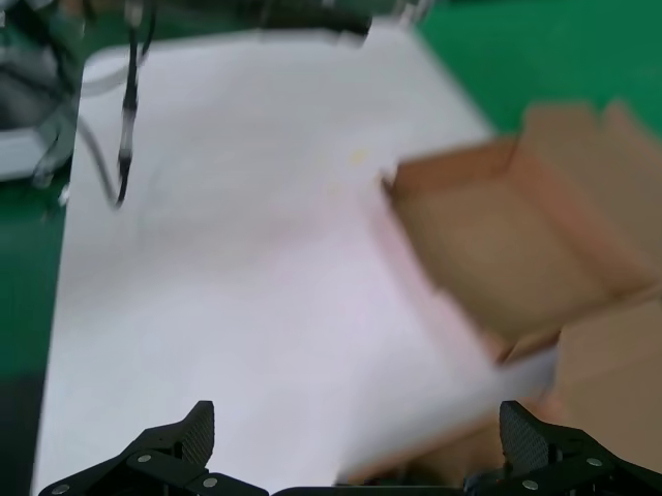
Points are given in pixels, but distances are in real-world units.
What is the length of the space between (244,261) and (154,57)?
1.608 feet

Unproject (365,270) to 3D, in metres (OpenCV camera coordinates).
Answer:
(0.037, 0.023, 0.465)

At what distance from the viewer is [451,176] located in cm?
52.3

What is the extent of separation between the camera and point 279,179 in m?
0.550

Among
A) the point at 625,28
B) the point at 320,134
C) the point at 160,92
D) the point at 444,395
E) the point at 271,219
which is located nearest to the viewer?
the point at 444,395

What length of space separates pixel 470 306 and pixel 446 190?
172 millimetres

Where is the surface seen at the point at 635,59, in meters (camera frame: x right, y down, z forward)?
(0.541, -0.342, 0.717)

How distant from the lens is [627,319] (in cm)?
36.2

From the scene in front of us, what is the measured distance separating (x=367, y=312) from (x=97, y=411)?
0.899 ft

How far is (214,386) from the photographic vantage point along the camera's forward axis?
0.387 meters

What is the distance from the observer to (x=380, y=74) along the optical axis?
706mm

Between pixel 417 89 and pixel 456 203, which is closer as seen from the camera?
pixel 456 203

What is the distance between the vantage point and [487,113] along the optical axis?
2.044ft

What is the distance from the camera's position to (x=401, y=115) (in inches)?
25.11

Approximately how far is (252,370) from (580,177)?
44.6cm

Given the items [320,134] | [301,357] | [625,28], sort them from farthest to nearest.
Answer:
[625,28]
[320,134]
[301,357]

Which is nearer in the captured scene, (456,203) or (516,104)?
(456,203)

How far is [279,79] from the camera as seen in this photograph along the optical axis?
687 millimetres

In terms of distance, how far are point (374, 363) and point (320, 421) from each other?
0.249ft

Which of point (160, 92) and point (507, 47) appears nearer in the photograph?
point (160, 92)

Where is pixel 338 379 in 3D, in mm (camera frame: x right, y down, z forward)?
(5, 125, 391)

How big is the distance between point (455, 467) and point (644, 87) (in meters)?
0.695

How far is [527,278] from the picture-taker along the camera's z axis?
0.452 meters
